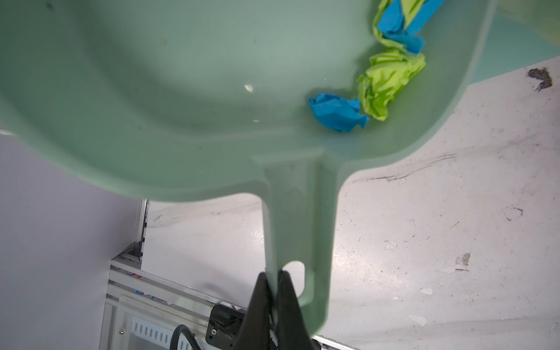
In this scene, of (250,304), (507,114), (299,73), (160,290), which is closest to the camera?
(250,304)

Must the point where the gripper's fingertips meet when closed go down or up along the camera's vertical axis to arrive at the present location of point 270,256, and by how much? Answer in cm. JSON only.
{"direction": "up", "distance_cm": 2.1}

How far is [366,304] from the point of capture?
1.037 ft

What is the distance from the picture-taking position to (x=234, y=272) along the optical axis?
346mm

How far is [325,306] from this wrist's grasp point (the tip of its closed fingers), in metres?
0.025

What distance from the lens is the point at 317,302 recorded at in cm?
9.2

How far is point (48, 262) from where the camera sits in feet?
0.934

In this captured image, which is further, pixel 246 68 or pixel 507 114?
pixel 507 114

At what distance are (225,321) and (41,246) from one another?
286mm

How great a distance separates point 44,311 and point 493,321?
26.52 inches

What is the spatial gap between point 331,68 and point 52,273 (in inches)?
17.88

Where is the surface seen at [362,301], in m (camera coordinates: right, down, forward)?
(0.141, 0.194, 0.317)

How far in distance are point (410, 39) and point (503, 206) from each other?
1.113 feet

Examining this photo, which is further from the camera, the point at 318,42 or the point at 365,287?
the point at 365,287

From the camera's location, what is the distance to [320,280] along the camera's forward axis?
88mm

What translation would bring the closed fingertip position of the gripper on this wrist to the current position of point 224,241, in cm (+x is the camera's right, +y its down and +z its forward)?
(-8.7, 6.1, 24.9)

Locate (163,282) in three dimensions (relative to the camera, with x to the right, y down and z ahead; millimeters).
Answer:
(-210, 194, 371)

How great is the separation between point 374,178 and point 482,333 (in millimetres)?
272

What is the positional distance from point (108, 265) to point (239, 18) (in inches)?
19.31

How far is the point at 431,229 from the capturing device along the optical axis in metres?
0.291

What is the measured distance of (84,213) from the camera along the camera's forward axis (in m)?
0.314

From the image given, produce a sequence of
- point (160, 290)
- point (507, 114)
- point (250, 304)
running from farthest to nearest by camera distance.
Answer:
point (160, 290) → point (507, 114) → point (250, 304)

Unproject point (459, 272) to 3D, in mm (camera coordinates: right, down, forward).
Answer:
(274, 138, 291)

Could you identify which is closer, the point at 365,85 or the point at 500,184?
the point at 365,85

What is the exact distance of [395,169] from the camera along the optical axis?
0.954ft

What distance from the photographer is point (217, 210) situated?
34.0cm

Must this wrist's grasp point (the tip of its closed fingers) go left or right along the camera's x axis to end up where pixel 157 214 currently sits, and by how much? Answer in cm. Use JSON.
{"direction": "left", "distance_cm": 21.1}
